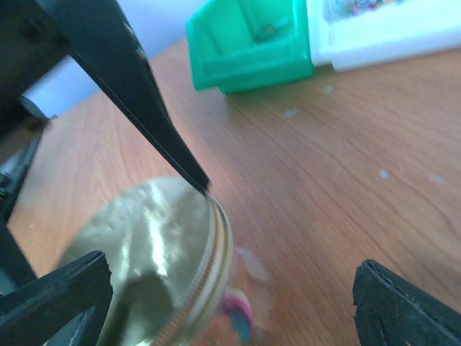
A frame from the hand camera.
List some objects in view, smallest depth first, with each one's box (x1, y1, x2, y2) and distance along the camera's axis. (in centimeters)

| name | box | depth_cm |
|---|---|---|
| jar with metal lid | [61, 177, 273, 346] | 9.2 |
| white plastic bin | [307, 0, 461, 71] | 18.7 |
| green plastic bin | [187, 0, 313, 94] | 33.7 |

